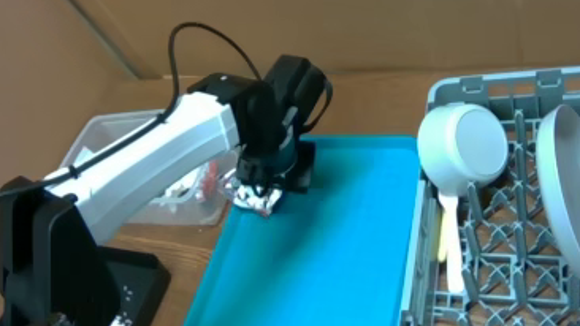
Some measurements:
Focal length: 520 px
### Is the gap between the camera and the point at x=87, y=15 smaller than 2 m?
yes

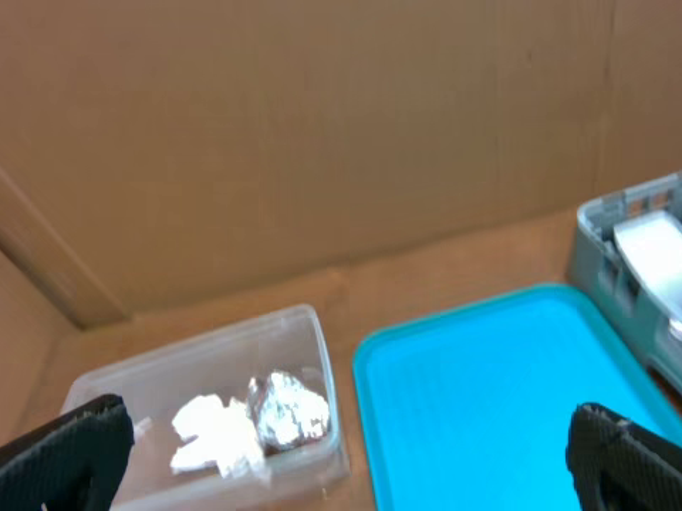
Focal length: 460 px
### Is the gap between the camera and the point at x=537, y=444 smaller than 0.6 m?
yes

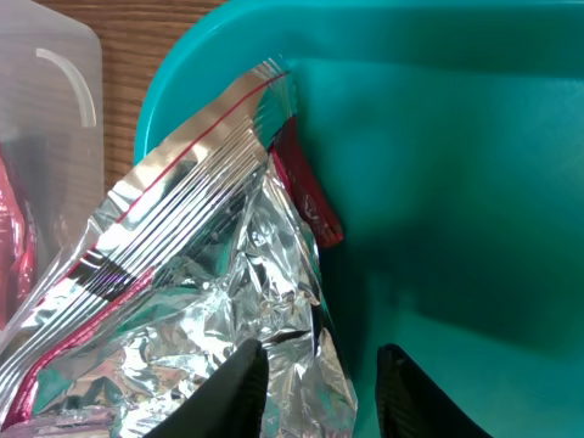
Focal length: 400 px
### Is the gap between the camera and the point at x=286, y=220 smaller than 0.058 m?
no

